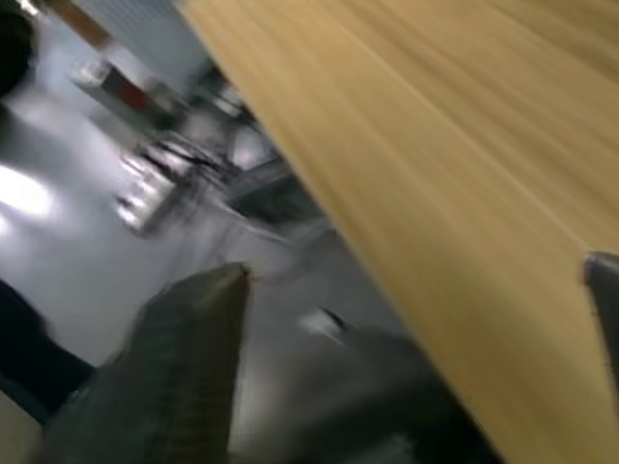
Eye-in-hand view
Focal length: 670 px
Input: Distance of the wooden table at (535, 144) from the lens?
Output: 38.3 centimeters
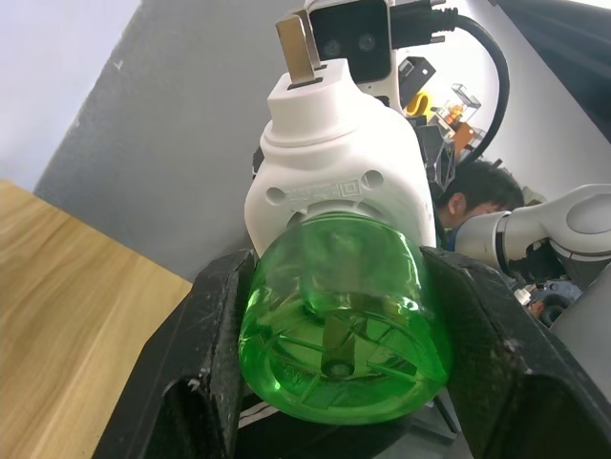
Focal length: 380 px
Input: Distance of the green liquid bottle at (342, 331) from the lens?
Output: 7.5 centimeters
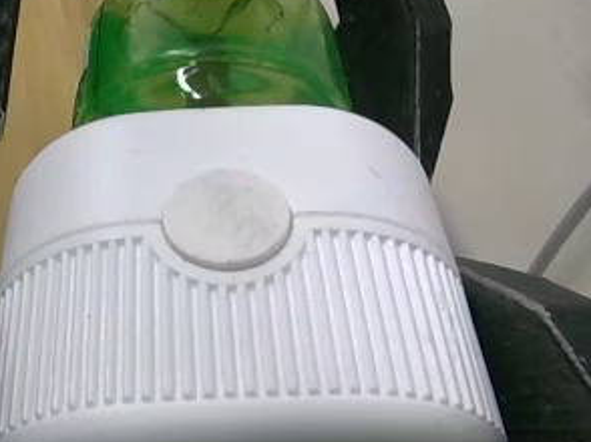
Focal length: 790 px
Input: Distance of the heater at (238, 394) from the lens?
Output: 6.5 centimeters
